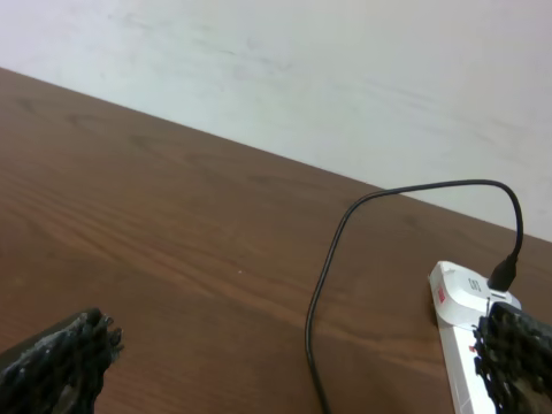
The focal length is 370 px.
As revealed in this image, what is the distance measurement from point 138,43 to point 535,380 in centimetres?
66.9

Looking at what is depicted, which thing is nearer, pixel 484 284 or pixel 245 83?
pixel 484 284

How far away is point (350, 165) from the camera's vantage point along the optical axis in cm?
60.8

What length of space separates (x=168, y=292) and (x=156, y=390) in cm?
8.9

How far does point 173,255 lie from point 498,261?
1.305 feet

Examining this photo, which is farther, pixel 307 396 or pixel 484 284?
pixel 484 284

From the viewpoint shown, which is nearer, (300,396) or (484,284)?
(300,396)

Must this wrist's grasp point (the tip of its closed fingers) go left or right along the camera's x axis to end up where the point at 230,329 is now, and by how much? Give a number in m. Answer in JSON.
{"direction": "left", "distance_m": 0.039}

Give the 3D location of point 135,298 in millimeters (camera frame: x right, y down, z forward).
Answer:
(-115, 75, 310)

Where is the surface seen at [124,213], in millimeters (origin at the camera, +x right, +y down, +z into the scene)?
(-162, 7, 405)

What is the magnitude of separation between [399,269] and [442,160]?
9.55 inches

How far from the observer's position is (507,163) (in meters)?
0.547

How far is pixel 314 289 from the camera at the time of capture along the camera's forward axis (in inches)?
14.16

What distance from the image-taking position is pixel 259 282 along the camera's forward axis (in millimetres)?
355

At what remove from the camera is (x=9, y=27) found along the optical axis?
25.61 inches

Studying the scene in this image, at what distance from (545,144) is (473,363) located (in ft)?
1.277

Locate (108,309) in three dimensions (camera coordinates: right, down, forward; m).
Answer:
(-0.131, 0.080, 0.296)

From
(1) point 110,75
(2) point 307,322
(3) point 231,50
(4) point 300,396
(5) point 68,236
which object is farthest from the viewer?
(1) point 110,75

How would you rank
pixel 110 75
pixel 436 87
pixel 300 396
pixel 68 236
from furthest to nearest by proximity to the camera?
pixel 110 75
pixel 436 87
pixel 68 236
pixel 300 396

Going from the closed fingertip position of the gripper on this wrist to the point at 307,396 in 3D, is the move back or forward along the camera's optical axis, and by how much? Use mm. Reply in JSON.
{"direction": "forward", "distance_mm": 170}

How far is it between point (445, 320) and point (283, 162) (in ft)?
1.138

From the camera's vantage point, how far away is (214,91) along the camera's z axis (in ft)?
1.998

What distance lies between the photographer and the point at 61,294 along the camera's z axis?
300 millimetres

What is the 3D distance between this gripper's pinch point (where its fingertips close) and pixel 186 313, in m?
0.231

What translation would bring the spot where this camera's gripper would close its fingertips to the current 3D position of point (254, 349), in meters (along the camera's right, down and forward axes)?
(-0.019, 0.076, 0.195)

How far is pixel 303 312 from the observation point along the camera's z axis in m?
0.332

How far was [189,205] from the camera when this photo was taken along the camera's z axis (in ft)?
1.448
